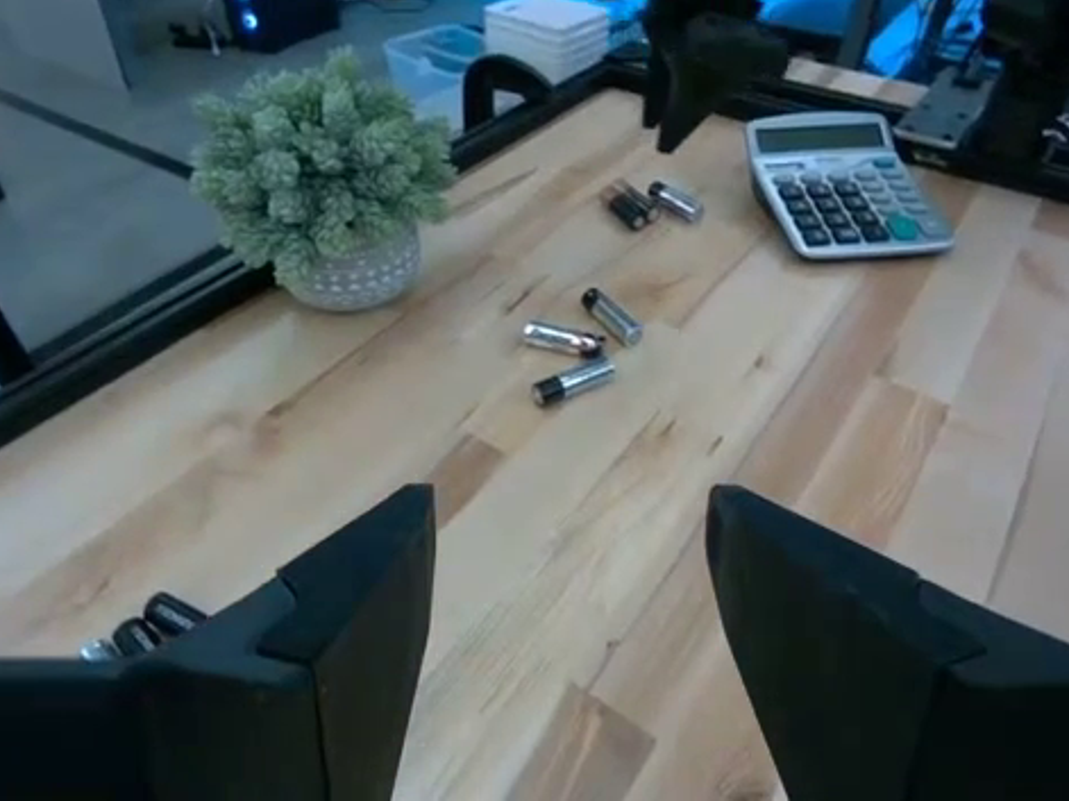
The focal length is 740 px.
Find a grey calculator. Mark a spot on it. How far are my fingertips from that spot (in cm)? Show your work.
Where the fingertips would meet: pixel (572, 529), depth ~ 11.0 cm
Grey calculator: pixel (838, 189), depth ~ 55.8 cm
Forward = object depth - fingertip depth = 55.8 - 11.0 = 44.8 cm
Right of the fingertips ~ 24.5 cm
Down from the fingertips ~ -18.0 cm
Distance = sqrt(forward**2 + right**2 + down**2) = sqrt(44.8**2 + 24.5**2 + (-18.0)**2) = 54.1 cm
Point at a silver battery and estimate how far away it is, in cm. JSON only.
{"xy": [611, 314], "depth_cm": 46.5}
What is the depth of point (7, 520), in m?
0.366
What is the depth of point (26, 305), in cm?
208.7
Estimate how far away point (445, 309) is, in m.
0.490
